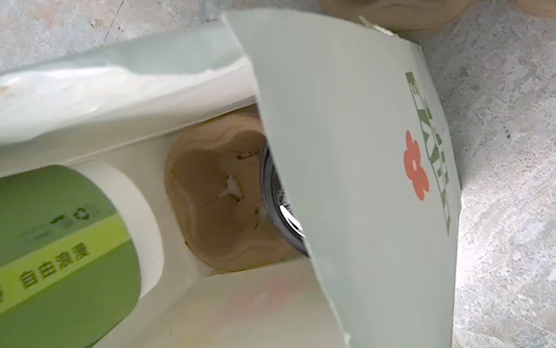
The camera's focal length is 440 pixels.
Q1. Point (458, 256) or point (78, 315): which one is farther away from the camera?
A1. point (458, 256)

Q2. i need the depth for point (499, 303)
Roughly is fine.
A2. 32 cm

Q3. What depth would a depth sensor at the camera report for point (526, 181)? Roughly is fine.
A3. 30 cm

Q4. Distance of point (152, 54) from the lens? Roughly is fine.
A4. 10 cm

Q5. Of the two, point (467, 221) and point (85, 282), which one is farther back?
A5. point (467, 221)

